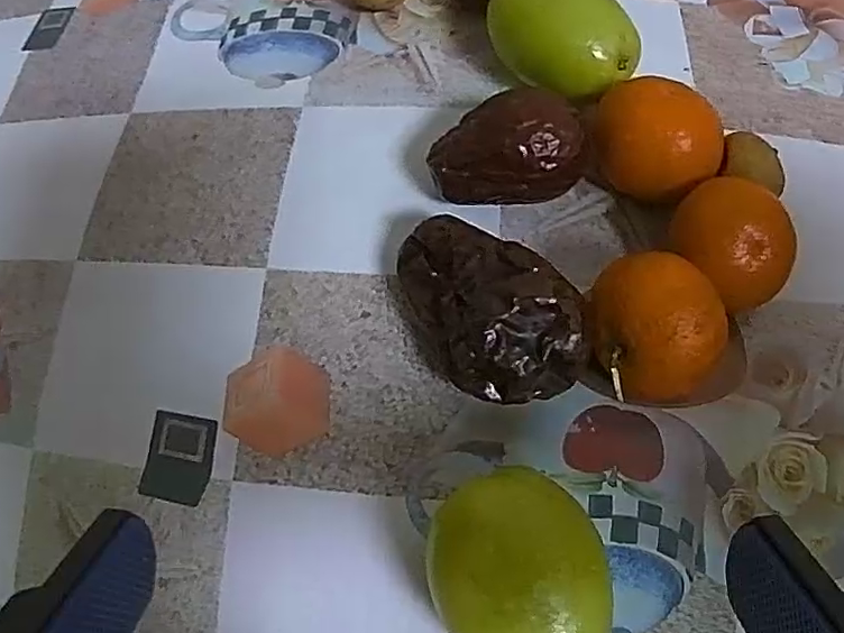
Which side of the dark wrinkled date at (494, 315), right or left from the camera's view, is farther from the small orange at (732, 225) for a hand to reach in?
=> Left
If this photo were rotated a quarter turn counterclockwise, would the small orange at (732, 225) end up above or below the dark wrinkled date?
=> Above
